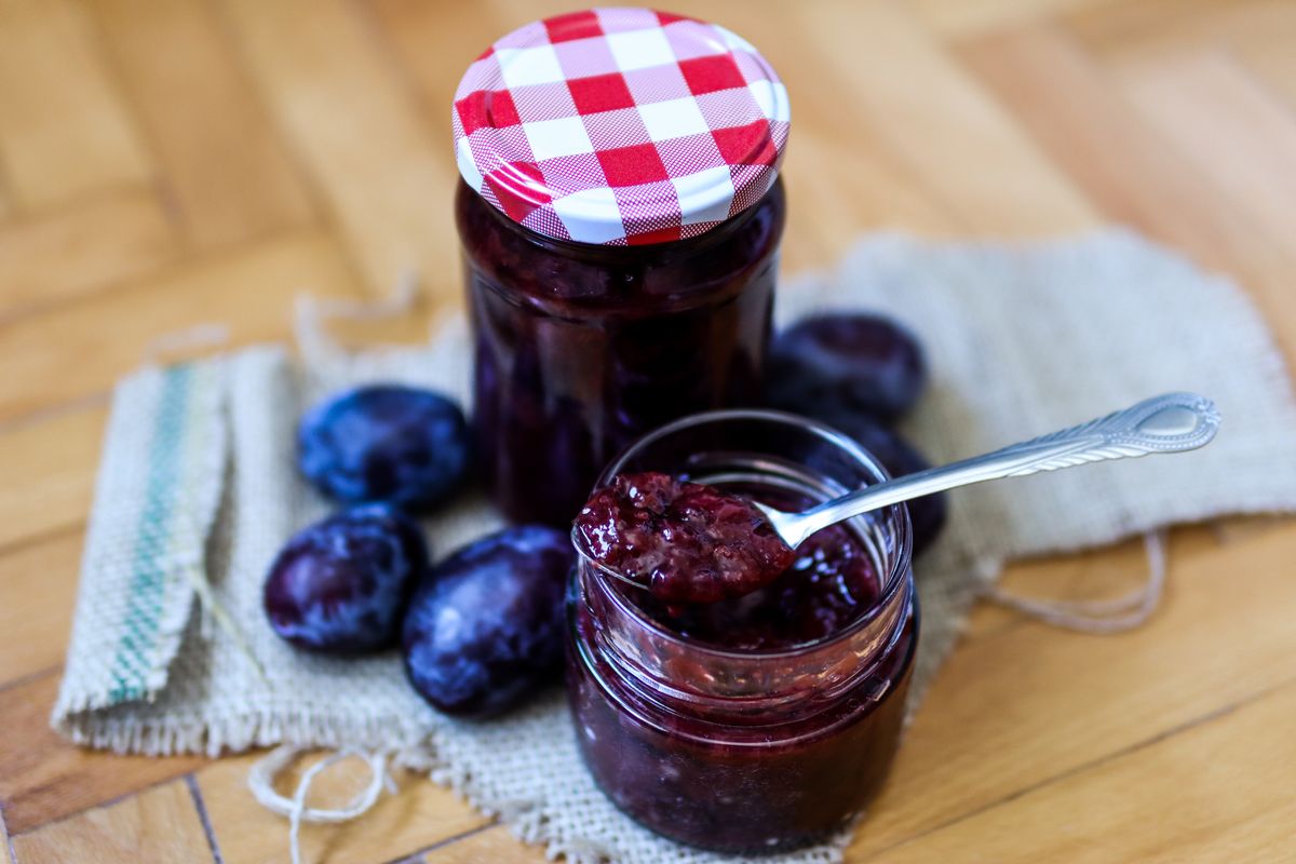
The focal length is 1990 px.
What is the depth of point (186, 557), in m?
0.448
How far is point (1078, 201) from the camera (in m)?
0.548
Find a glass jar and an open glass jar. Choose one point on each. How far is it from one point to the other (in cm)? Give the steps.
Glass jar: pixel (613, 239), depth ≈ 37.8 cm
Open glass jar: pixel (739, 699), depth ≈ 37.7 cm
Gap across the image ≈ 9.0 cm
Depth gap = 37.8 − 37.7 = 0.1 cm
Straight-line distance = √(gap across the image² + depth gap²) = √(9.0² + 0.1²) = 9.0 cm
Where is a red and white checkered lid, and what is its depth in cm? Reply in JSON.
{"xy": [621, 125], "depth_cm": 39.5}
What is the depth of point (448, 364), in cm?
50.2
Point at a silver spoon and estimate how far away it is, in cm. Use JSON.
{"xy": [1028, 459], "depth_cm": 37.6}
